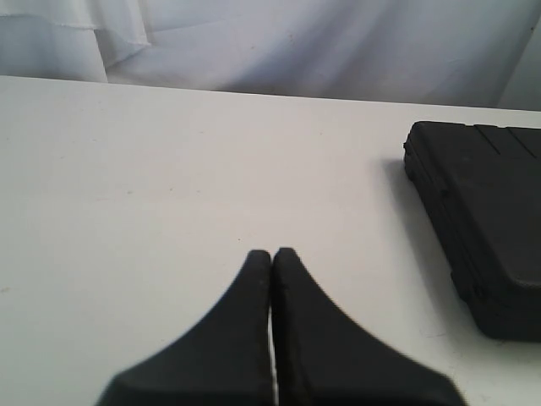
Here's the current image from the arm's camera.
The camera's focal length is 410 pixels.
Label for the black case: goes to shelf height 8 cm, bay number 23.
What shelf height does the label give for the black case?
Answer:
8 cm
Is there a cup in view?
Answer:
No, there is no cup in view.
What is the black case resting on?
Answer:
The black case is resting on the white table.
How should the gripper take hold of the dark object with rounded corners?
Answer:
Firmly, by its edge
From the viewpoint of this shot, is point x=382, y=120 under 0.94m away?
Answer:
Yes.
